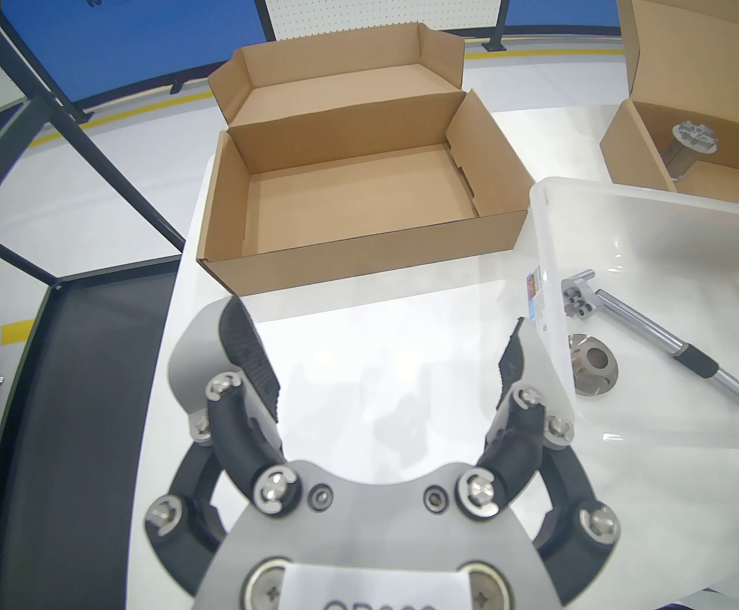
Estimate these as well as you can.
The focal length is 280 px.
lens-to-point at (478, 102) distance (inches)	12.6
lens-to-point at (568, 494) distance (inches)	2.7
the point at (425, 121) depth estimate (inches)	14.5
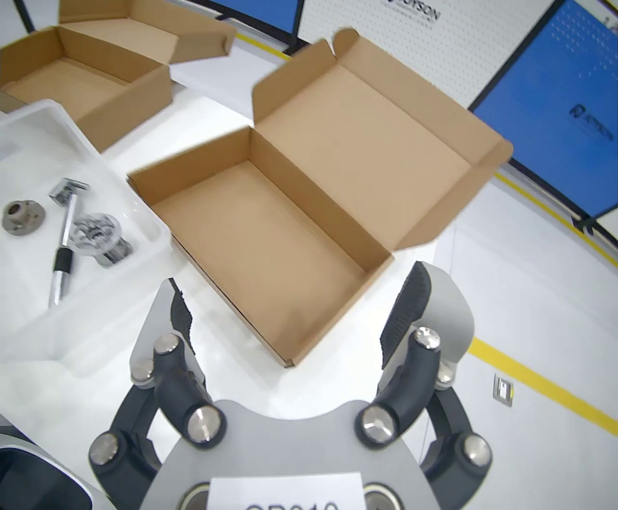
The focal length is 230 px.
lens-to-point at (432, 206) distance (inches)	13.1
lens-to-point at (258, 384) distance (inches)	10.6
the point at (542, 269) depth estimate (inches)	48.6
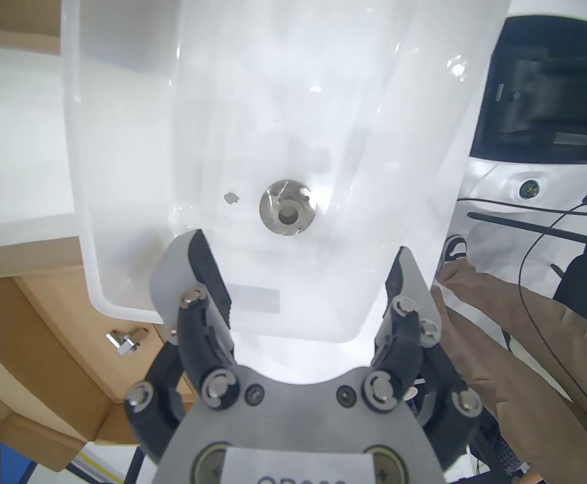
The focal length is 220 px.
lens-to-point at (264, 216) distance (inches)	8.3
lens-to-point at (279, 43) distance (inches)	6.3
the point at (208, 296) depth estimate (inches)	3.6
